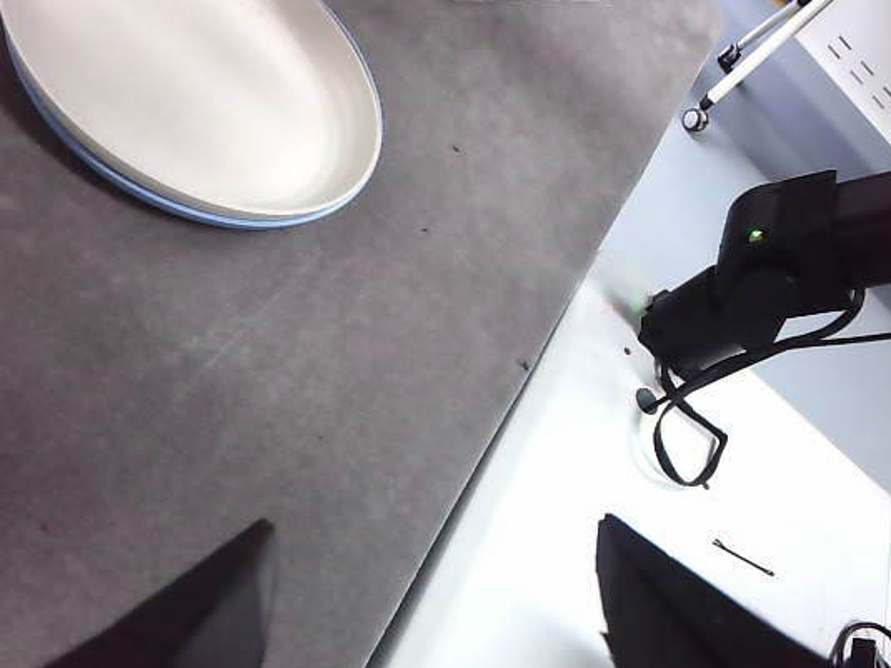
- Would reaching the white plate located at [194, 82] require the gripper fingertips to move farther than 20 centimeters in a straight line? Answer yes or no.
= yes
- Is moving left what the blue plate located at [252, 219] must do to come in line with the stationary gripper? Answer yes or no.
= no
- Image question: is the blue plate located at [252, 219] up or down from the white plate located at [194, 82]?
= down
